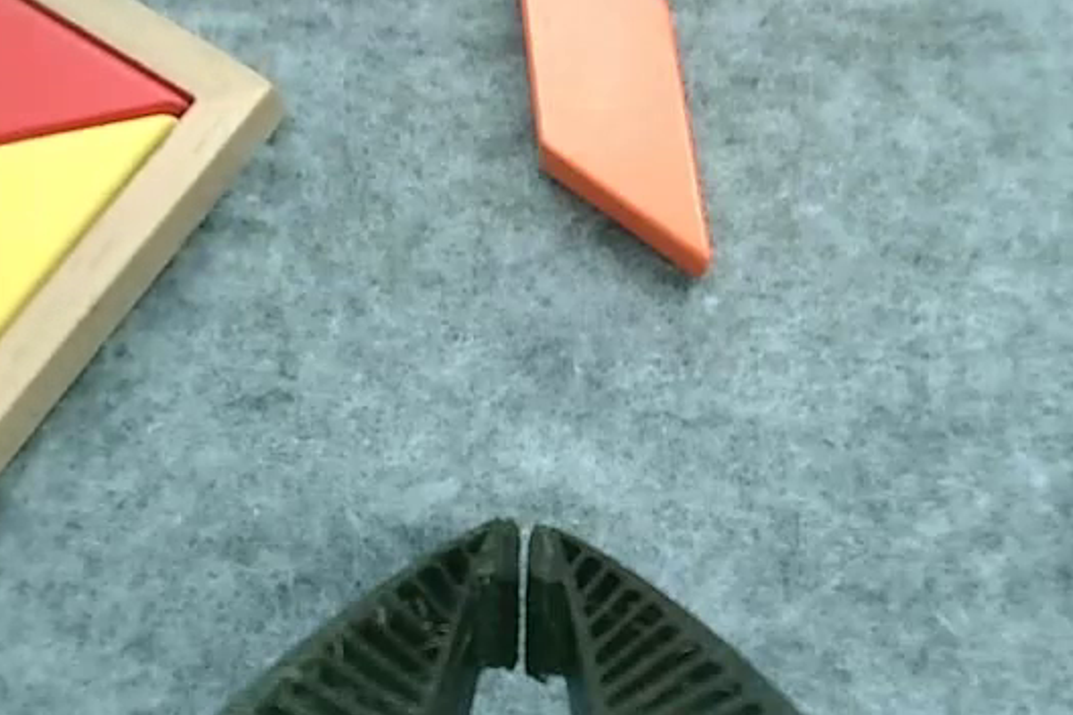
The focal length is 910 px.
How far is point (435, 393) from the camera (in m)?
0.15
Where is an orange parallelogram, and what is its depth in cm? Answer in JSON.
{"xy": [610, 84], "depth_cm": 15.5}
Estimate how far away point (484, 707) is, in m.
0.14
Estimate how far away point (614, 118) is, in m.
0.15
